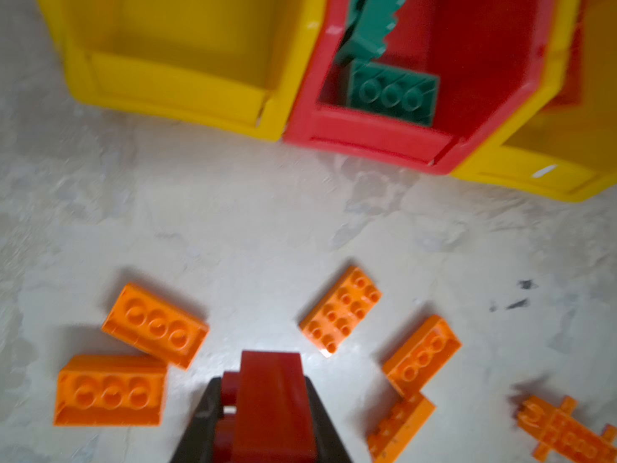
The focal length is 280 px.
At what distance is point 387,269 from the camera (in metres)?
0.25

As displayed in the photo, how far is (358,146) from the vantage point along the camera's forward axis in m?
0.19

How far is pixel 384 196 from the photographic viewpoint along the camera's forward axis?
239 millimetres

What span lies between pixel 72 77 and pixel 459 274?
0.31 meters

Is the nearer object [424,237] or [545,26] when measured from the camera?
[545,26]

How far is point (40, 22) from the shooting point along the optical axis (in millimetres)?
145

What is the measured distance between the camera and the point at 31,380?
163mm

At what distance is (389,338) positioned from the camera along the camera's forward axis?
255mm

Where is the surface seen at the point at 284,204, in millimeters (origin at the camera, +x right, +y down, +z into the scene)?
(-20, -19, 211)

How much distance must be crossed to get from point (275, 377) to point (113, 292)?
155mm

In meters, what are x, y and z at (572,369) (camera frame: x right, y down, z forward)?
(0.249, 0.125, 0.328)

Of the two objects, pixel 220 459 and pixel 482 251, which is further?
pixel 482 251

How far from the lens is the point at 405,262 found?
25.2 cm

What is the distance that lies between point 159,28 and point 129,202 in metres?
0.11

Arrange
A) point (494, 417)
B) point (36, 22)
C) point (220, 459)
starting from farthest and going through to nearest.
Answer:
point (494, 417) > point (36, 22) > point (220, 459)

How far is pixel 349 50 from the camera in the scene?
187mm

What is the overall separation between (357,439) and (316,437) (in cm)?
22.1
